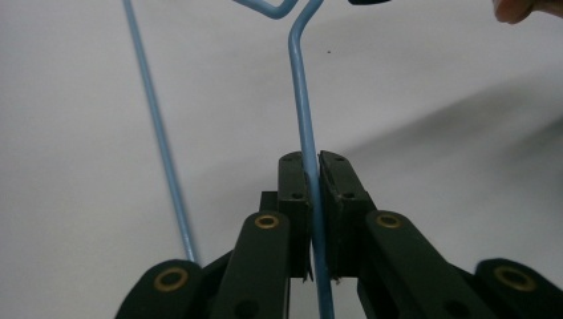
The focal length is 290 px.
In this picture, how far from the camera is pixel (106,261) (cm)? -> 13.5
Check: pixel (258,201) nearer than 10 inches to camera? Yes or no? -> yes
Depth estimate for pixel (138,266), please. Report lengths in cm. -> 13.5
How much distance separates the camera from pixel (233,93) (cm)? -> 18.7
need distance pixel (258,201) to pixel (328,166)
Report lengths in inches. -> 2.7
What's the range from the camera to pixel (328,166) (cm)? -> 9.4
